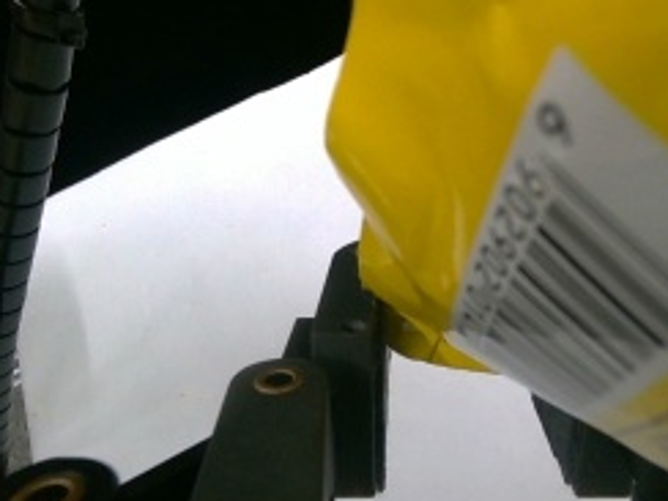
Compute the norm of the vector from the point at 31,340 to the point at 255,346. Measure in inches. 4.9 inches.
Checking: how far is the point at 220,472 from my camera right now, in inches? 2.5 inches.
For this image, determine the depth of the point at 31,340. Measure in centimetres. 31.9 centimetres.
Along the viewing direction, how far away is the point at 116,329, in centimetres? 30.7 centimetres.
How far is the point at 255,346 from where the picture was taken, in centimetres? 27.4 centimetres.
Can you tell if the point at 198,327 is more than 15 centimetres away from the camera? Yep.
